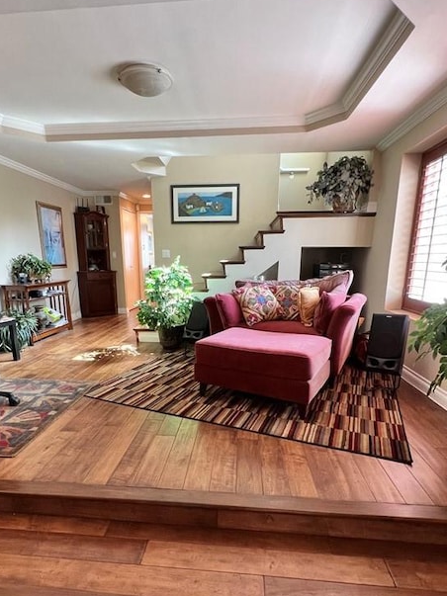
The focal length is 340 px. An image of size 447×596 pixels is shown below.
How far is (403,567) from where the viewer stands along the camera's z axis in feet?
4.03

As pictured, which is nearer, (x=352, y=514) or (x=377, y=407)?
(x=352, y=514)

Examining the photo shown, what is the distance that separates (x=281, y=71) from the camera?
9.02 ft

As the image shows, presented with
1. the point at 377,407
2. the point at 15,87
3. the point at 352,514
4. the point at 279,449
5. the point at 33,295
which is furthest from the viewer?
the point at 33,295

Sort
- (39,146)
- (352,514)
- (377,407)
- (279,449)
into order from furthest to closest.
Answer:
(39,146)
(377,407)
(279,449)
(352,514)

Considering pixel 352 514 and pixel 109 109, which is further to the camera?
pixel 109 109

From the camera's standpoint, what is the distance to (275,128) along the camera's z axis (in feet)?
11.8

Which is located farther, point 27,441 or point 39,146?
point 39,146

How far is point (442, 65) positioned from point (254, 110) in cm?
152

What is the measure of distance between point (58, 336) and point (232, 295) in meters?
2.99

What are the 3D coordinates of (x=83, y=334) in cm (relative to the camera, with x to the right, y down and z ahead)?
(-209, 58, 489)

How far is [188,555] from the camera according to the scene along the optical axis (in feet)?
4.07

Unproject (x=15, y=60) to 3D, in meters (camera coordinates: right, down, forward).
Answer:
(-1.44, -1.59, 2.51)

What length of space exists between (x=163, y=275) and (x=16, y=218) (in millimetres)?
2361

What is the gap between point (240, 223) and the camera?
5353 millimetres

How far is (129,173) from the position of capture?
5.09 metres

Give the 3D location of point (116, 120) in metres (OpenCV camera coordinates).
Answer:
(-1.08, -1.71, 3.57)

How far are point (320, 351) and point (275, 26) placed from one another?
6.55 ft

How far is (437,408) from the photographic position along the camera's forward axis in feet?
7.90

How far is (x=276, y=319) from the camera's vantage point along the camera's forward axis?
3146mm

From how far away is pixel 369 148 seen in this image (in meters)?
4.05

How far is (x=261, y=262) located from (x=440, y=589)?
3.52 m

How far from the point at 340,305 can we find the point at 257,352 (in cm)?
88
